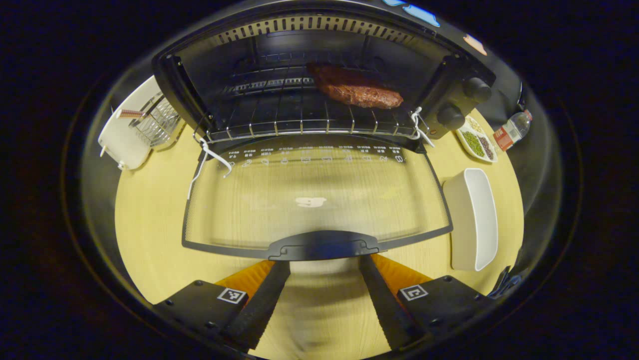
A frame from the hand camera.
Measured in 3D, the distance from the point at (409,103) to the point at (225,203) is 9.8 inches.
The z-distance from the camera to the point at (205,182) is 6.4 inches.
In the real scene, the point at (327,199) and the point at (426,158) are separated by 6.3 inches, point to point.
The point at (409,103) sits 5.6 inches from the camera.
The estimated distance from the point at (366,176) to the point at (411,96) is 4.9 inches.
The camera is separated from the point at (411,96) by 5.4 inches.
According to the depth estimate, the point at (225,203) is 6.2 inches from the camera.
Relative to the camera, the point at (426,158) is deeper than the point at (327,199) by 1.0 inches.
